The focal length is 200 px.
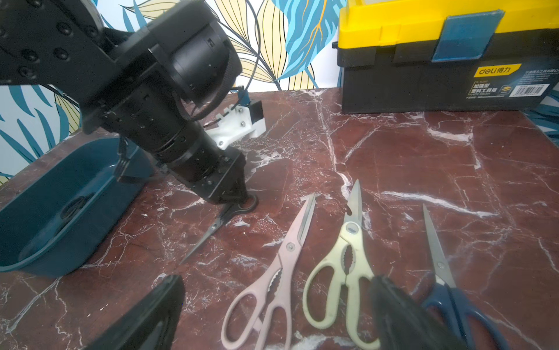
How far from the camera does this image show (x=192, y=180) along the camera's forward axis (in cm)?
23.3

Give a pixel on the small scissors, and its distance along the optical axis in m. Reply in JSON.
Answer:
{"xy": [225, 216], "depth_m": 0.313}

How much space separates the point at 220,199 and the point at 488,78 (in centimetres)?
47.1

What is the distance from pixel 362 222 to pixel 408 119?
25.3 centimetres

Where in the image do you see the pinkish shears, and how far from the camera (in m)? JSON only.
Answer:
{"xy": [281, 267], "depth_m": 0.244}

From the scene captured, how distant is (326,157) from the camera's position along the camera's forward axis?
363 millimetres

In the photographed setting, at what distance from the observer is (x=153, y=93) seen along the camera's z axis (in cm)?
16.9

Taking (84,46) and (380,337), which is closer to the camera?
(380,337)

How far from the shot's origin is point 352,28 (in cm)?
32.0

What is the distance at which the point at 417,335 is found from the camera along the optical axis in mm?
65

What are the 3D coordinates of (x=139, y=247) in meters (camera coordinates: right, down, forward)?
(-0.209, 0.109, 0.304)

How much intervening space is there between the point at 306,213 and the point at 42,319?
37.2cm

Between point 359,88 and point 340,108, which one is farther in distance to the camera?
point 340,108

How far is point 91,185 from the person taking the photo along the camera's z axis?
0.41m

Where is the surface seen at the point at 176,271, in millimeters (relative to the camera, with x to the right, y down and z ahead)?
(-134, 127, 269)

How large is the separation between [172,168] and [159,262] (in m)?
0.15

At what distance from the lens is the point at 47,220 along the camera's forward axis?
35.6 centimetres

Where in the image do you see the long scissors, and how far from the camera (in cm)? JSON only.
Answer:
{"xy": [441, 267], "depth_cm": 21.7}

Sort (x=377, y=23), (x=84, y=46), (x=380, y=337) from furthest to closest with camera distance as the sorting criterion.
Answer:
(x=377, y=23), (x=84, y=46), (x=380, y=337)

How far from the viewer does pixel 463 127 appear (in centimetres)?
35.5
